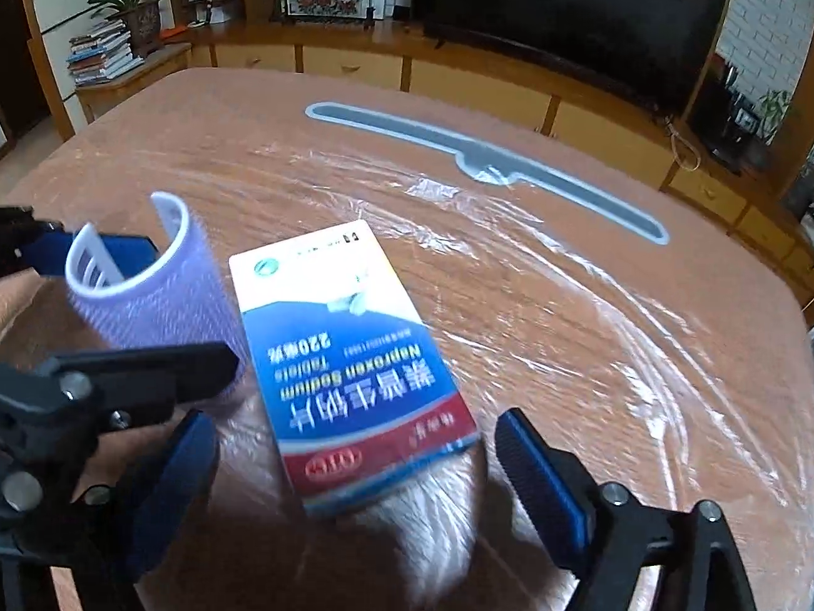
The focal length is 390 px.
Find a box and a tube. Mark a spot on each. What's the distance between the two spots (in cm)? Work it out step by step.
Box: at (350, 364), depth: about 9.7 cm
Tube: at (157, 294), depth: about 8.8 cm
Difference across the image: about 5.2 cm
Depth difference = 9.7 - 8.8 = 0.9 cm
Distance = sqrt(difference across the image^2 + depth difference^2) = sqrt(5.2^2 + 0.9^2) = 5.3 cm
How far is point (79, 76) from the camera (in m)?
1.09
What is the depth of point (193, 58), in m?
1.43
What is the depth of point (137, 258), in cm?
14.5
